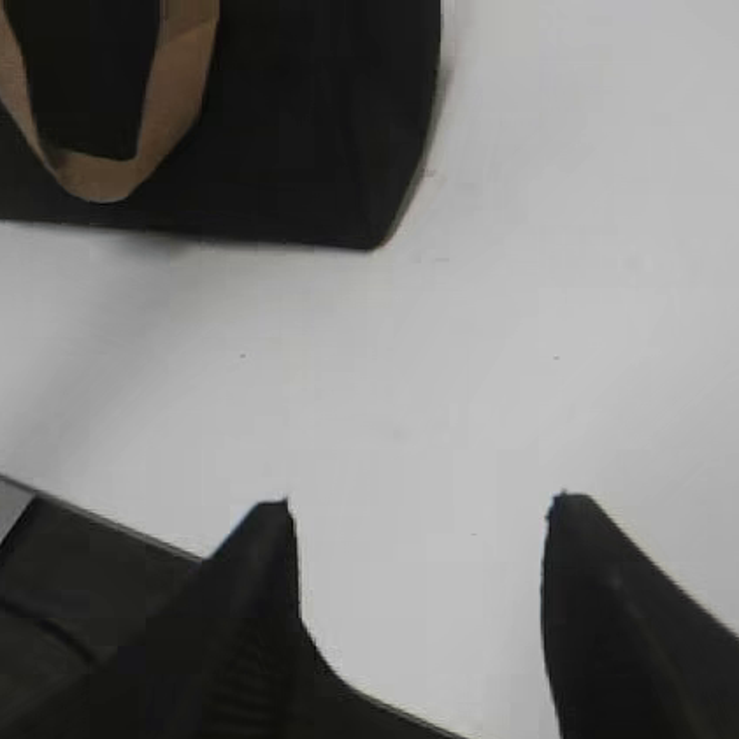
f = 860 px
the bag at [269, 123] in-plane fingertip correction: 62 millimeters to the left and 22 millimeters up
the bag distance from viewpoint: 382 millimeters
